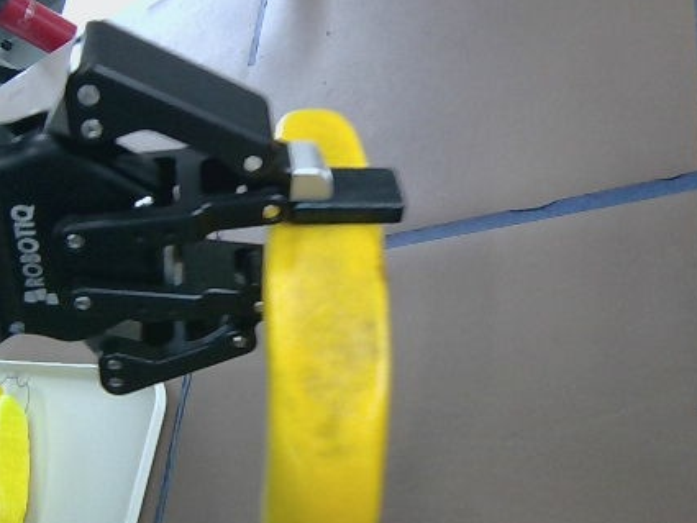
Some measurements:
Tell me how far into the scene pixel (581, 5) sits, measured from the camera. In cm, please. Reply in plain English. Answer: The distance from the camera to pixel (581, 5) is 45cm.
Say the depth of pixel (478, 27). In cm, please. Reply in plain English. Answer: Pixel (478, 27) sits 51cm from the camera.
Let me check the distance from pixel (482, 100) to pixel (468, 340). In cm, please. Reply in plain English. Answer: The estimated distance from pixel (468, 340) to pixel (482, 100) is 16cm.
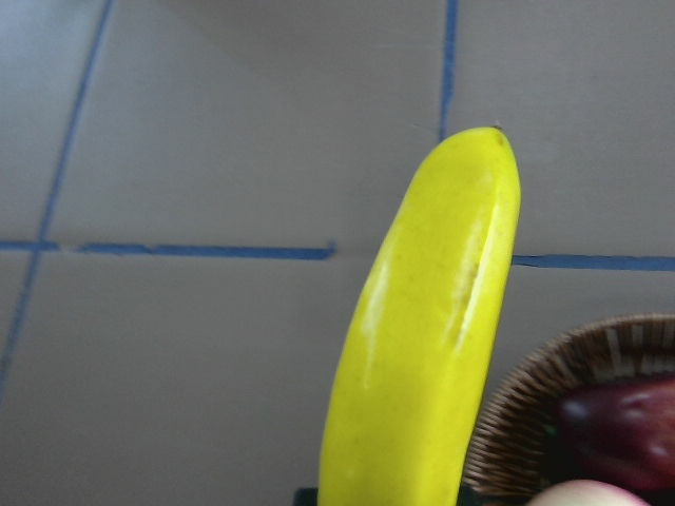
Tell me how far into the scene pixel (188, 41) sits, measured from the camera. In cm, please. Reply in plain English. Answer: The distance from the camera to pixel (188, 41) is 53cm.
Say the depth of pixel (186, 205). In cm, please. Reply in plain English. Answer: Pixel (186, 205) sits 46cm from the camera.
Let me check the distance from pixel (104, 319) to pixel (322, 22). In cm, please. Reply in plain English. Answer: The estimated distance from pixel (322, 22) to pixel (104, 319) is 35cm.
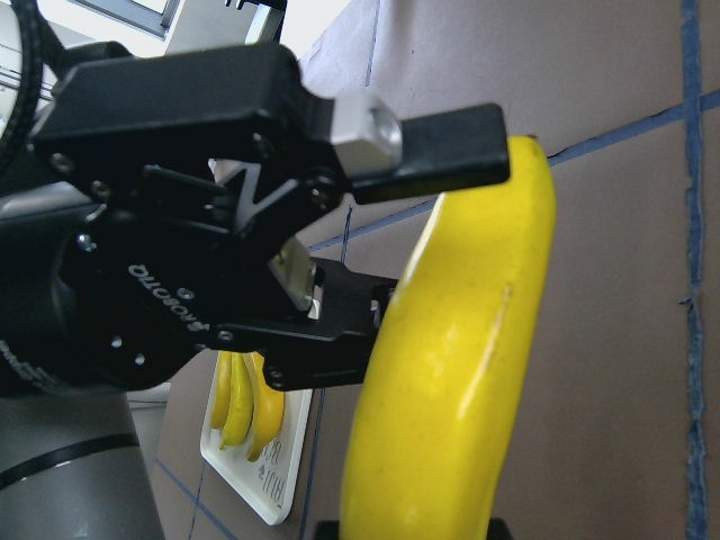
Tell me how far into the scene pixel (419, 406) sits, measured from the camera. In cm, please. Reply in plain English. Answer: The distance from the camera to pixel (419, 406) is 12cm.
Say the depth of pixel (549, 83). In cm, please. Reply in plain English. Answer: Pixel (549, 83) sits 39cm from the camera.
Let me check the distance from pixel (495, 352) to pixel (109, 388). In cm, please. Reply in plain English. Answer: The estimated distance from pixel (109, 388) to pixel (495, 352) is 15cm.
